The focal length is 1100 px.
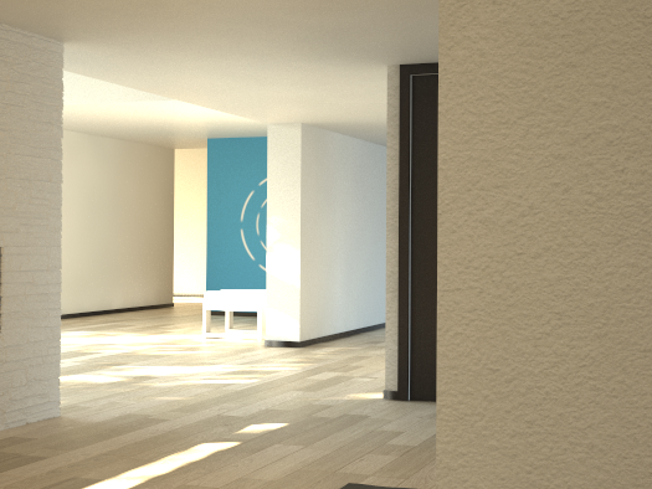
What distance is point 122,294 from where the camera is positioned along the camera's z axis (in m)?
14.0

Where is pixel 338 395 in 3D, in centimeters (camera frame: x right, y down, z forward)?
(7, 90, 661)

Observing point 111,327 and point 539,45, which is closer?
point 539,45

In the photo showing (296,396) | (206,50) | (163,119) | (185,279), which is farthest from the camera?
(185,279)

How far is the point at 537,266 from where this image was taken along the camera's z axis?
128cm

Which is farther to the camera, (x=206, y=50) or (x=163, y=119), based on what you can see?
(x=163, y=119)

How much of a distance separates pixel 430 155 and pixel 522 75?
5.11m

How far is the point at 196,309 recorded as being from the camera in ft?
48.4

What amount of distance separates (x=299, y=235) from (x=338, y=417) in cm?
390

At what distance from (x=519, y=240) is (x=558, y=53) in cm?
22

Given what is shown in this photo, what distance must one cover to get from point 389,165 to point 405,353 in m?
1.09

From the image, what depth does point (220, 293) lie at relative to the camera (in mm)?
10364

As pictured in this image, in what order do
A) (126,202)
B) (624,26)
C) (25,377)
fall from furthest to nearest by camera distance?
(126,202)
(25,377)
(624,26)

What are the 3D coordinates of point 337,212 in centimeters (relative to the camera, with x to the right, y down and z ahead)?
(10, -30, 1043)

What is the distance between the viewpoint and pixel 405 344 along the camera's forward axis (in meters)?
6.38

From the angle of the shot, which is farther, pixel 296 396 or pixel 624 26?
pixel 296 396

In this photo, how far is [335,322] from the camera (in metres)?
10.4

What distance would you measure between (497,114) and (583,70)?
0.11 metres

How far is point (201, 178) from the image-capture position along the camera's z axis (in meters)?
17.9

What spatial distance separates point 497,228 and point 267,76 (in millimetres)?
5691

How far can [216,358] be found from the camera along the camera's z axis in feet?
28.4

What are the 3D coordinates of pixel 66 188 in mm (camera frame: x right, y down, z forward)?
(-3027, -660, 12762)

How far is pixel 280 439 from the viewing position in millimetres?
5104
